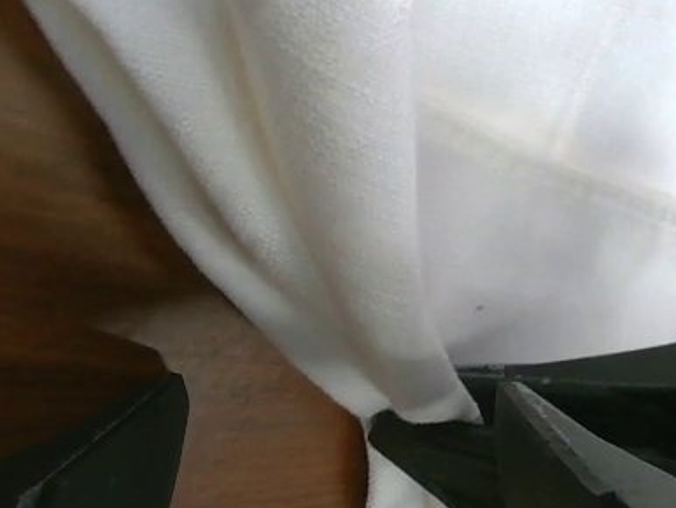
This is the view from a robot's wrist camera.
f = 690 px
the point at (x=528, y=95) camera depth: 0.19 m
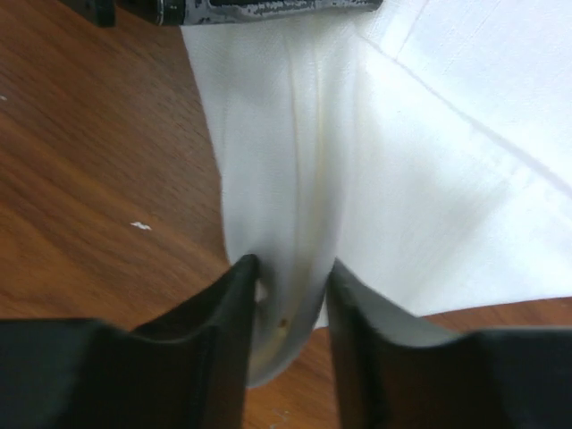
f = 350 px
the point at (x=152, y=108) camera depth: 0.14 m
